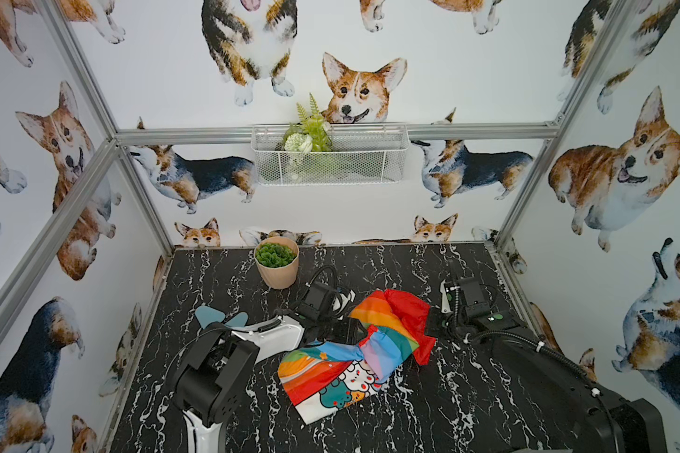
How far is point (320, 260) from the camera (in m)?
1.204
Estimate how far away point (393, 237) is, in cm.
127.8
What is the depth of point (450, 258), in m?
1.207
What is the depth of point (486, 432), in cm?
84.1
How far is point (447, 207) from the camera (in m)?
1.176
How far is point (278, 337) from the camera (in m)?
0.635
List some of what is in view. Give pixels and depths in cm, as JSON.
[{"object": "green succulent plant", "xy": [271, 255], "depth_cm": 104.0}]
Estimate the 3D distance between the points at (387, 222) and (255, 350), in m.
0.832
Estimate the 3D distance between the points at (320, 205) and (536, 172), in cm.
65.8
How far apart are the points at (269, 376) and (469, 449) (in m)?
0.518
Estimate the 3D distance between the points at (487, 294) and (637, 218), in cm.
42.5
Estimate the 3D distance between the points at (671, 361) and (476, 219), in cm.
66.0
